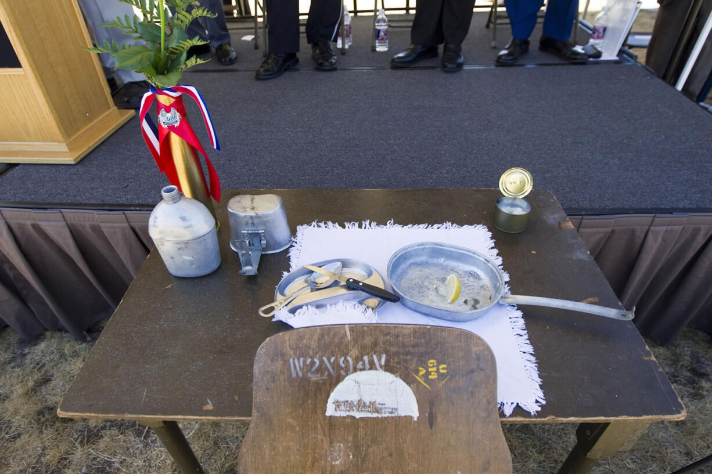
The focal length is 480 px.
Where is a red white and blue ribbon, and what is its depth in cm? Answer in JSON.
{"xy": [179, 128], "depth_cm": 89.5}
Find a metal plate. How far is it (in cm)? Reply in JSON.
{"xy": [433, 273], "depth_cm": 91.3}
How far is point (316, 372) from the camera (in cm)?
65.6
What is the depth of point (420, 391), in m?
0.647
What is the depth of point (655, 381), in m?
0.738
